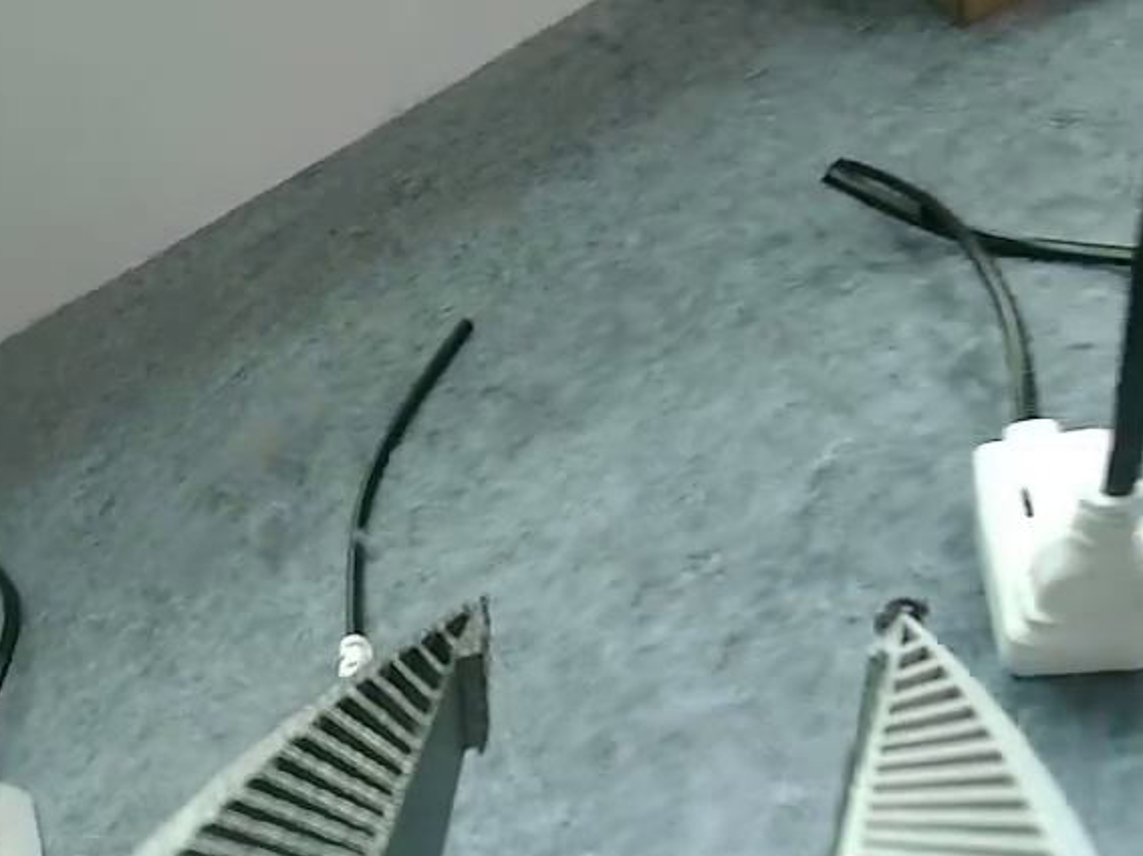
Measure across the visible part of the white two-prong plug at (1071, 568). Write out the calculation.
Real span ≈ 5.1 cm
Edges: (1062, 432), (1078, 671)
Span in pixels = sqrt((1078 - 1062)^2 + (671 - 432)^2) = 240 px
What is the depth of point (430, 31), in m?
0.408
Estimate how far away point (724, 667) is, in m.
0.218
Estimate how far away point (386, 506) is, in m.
0.290
